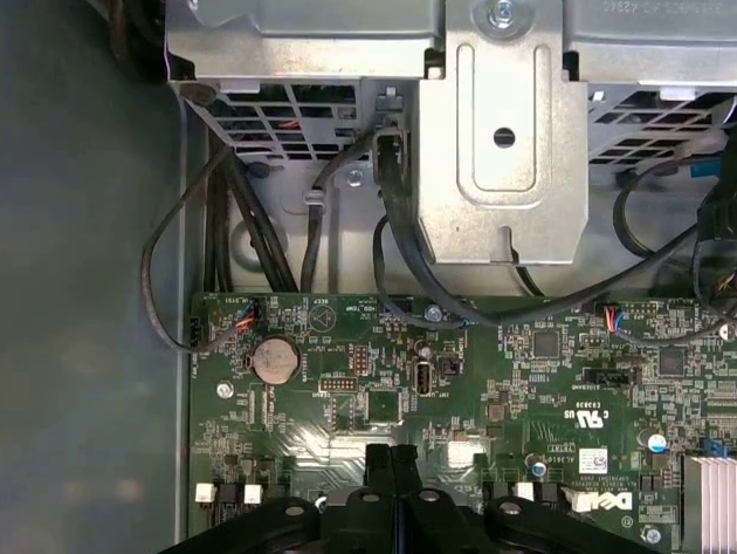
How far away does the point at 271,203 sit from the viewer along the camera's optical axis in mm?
230

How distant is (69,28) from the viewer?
4.99 inches

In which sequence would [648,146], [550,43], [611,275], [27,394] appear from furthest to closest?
1. [611,275]
2. [648,146]
3. [550,43]
4. [27,394]

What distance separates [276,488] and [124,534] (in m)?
0.061

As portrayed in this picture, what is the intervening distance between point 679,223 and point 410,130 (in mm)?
166

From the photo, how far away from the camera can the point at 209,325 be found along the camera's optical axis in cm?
21.0

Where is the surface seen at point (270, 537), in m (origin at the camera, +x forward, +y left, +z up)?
(0.095, 0.020, -0.054)

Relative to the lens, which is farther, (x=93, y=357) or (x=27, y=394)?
(x=93, y=357)

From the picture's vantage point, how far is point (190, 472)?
20.8 centimetres

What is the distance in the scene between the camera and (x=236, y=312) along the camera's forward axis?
0.211 m

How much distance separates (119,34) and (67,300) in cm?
8.0

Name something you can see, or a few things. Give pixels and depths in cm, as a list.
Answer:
- green circuit board (461,385): 21.1 cm

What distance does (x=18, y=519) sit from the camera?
0.350 feet

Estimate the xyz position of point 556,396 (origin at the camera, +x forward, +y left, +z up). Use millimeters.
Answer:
(211, -86, -54)

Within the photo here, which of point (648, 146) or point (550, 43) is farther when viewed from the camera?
point (648, 146)

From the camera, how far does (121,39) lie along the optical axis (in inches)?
5.47

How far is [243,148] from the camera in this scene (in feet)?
0.666

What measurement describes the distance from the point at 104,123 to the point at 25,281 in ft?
0.199
